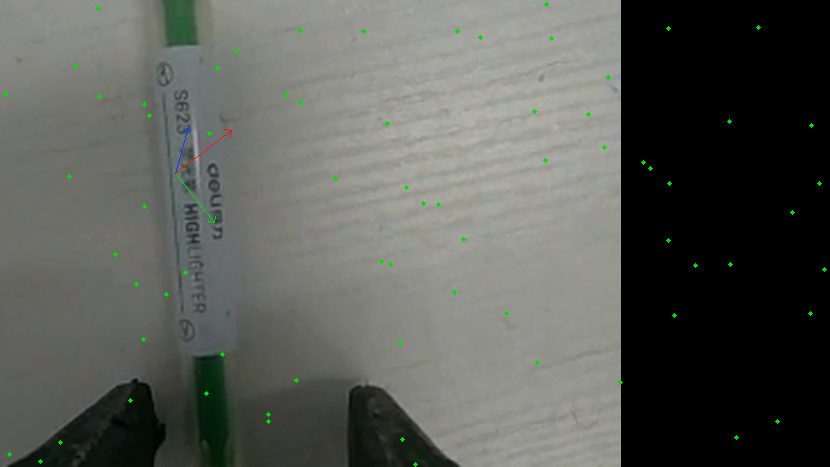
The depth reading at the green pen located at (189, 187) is 143mm.
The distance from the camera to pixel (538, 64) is 152mm.
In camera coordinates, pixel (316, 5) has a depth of 149mm.
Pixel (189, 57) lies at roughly 142mm from the camera.
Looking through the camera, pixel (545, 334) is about 155mm away.
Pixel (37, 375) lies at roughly 148mm from the camera.
